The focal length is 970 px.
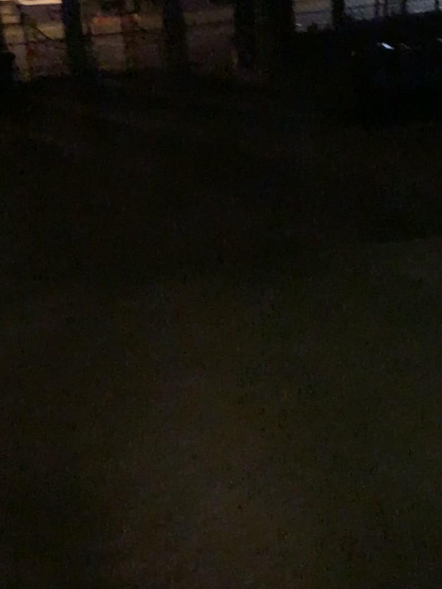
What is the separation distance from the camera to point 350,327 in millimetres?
3515

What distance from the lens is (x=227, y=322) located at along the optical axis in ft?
12.0

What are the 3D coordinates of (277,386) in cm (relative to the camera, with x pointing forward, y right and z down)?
(315, 18, 30)

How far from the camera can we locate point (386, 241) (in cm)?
437

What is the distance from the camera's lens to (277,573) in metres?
2.28

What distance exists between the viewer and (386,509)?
97.5 inches

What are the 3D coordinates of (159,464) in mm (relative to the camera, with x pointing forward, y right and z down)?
(2786, -176, 485)

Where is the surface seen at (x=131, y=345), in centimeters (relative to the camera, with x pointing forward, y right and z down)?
(353, -32, 18)

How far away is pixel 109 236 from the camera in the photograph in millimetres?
4772

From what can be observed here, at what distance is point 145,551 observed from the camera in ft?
7.92

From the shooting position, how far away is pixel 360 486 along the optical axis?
2585mm

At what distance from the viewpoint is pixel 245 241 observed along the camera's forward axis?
4550 mm
